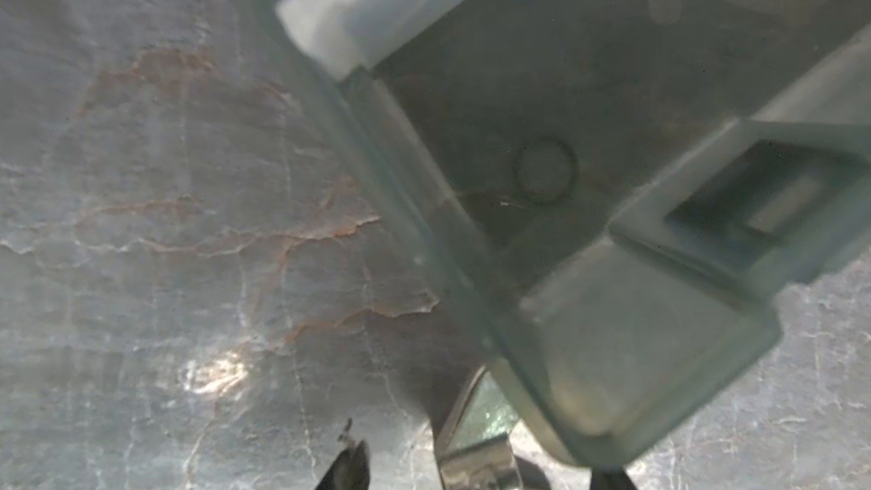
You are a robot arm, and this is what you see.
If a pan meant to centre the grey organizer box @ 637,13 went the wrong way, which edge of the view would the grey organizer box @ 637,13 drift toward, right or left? right
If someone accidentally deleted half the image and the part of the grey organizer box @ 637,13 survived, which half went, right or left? left
